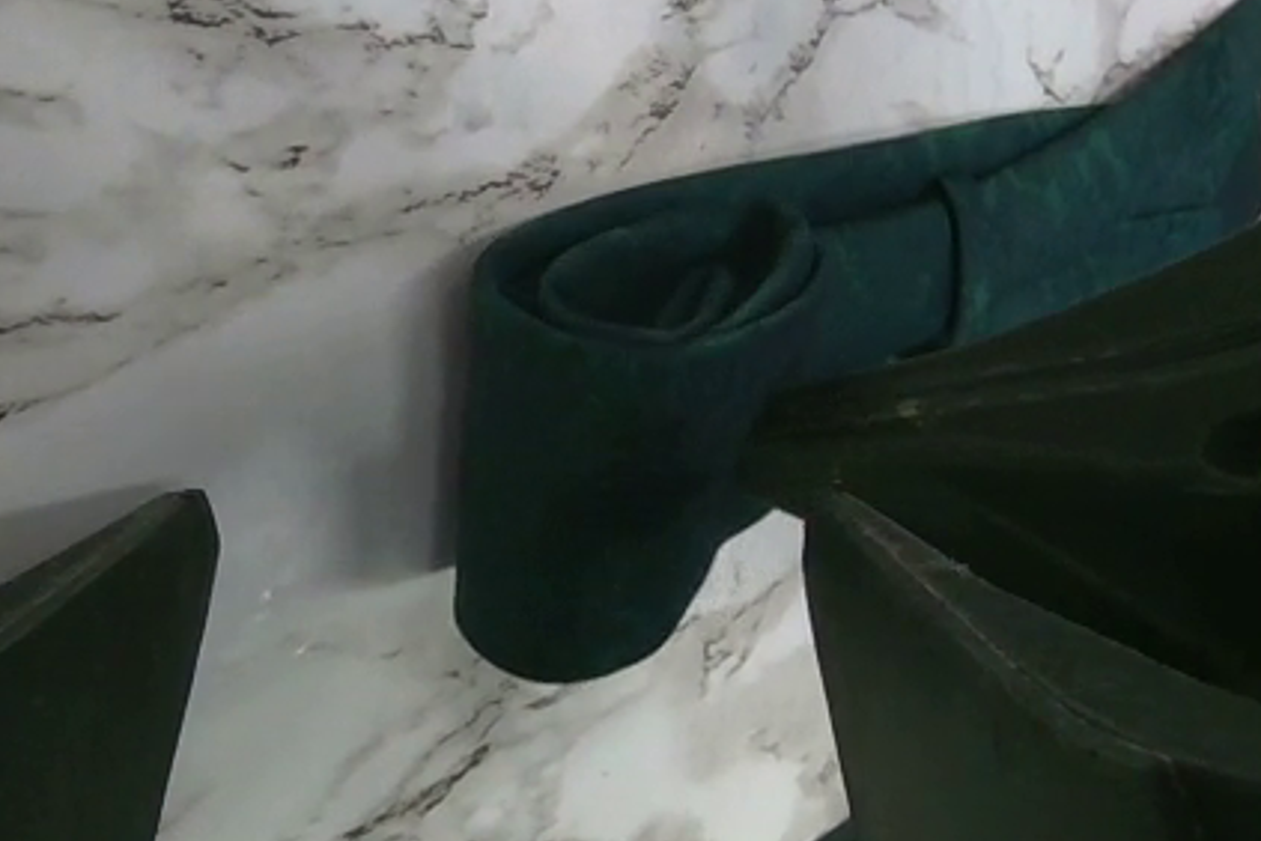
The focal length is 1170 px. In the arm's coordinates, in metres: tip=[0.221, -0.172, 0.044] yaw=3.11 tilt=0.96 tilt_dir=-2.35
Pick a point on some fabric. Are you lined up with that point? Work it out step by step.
Fabric: at (585, 299)
Spot straight below the gripper: (353, 463)
Error right in the image ≈ 0.034 m
Error up in the image ≈ 0.022 m
Image right, in the arm's axes = (cos(yaw), sin(yaw)) = (cos(3.11), sin(3.11)) = (-1.000, 0.032)
Image up, in the arm's axes = (-sin(yaw), cos(yaw)) = (-0.032, -1.000)
Move = error right * image right + error up * image up = 0.034 * (-1.000, 0.032) + 0.022 * (-0.032, -1.000) = (-0.035, -0.021) m
Goal = tip + move = (0.221, -0.172) + (-0.035, -0.021) = (0.186, -0.193) m
Distance to move = sqrt((-0.035)^2 + (-0.021)^2) = 0.041 m
Lined up (within 0.02 m)? 0.041 >= 0.02, so no
